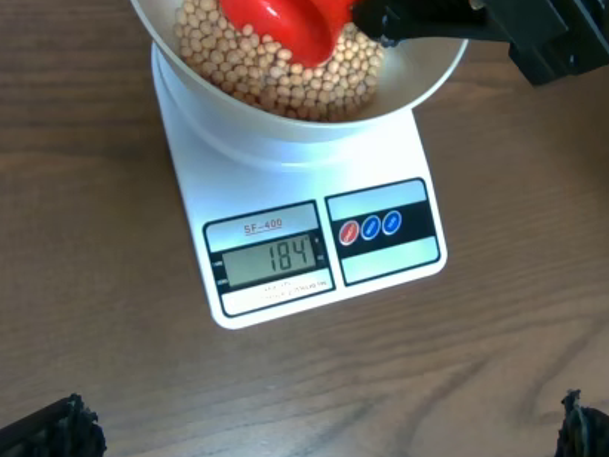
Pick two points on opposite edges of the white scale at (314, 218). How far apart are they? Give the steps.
Real size ≈ 14.8 cm
Edge pixels: (182, 191), (416, 132)
Apparent size = √((416 − 182)² + (191 − 132)²) = 241 px
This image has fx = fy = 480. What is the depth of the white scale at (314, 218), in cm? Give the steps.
Depth = focal length × real size ÷ apparent size = 480 × 14.8 ÷ 241 = 29.5 cm
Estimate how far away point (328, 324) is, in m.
0.300
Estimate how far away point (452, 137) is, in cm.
34.1
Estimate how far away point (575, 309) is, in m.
0.348
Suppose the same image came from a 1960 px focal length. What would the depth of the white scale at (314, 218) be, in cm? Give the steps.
Depth = focal length × real size ÷ apparent size = 1960 × 14.8 ÷ 241 = 120.4 cm
